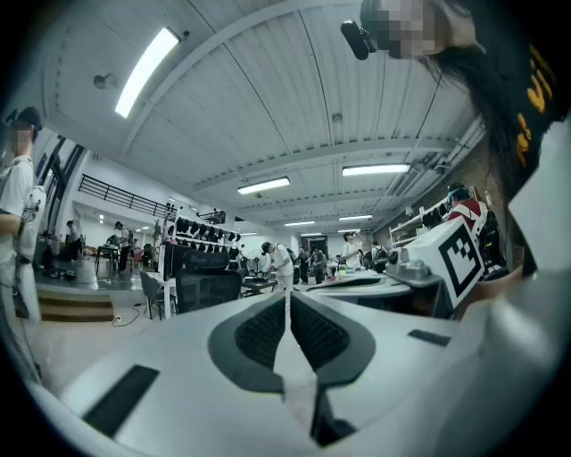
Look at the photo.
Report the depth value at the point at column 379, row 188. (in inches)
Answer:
126.7 inches
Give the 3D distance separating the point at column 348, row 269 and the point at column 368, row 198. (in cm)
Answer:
218.8 centimeters
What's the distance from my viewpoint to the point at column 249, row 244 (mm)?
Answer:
5166 millimeters
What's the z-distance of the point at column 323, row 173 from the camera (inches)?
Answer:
108.2 inches
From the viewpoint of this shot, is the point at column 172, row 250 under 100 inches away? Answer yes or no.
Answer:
yes
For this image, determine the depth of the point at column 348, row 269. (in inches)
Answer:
100.8 inches
